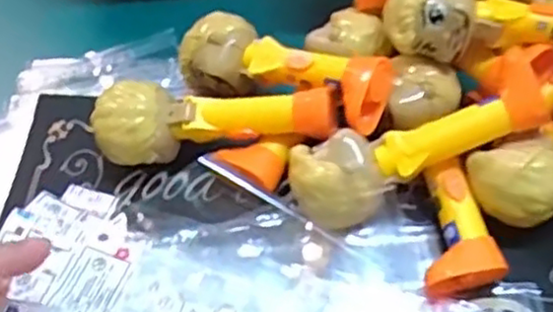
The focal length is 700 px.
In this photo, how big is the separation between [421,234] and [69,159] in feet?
0.633

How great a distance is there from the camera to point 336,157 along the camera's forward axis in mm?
328

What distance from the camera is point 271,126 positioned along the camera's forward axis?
34.8 centimetres

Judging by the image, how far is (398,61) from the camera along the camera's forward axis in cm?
36.4

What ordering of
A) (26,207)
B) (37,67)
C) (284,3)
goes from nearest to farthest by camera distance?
(26,207) < (37,67) < (284,3)

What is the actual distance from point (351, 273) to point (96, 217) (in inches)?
5.29

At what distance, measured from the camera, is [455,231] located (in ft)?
1.066

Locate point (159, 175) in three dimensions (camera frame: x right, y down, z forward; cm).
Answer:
(-6.3, 1.0, 37.7)

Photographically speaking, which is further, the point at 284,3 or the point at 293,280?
the point at 284,3

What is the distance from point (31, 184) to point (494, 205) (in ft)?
0.790

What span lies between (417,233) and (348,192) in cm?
5.0

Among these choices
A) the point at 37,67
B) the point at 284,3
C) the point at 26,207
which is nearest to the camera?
the point at 26,207

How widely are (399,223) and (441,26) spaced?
0.323 feet

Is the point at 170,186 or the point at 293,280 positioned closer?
the point at 293,280

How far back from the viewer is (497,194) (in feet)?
1.060

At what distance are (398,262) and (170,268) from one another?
110 millimetres

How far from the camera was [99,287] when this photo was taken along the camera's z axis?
1.087ft

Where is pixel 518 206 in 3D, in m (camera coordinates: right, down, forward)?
(0.111, 0.023, 0.321)

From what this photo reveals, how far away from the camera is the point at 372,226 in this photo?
348 mm

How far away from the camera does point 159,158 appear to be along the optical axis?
362 mm

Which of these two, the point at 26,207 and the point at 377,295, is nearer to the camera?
the point at 377,295

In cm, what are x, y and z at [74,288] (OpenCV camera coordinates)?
(-9.4, 6.2, 33.0)

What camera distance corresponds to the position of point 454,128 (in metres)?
0.326
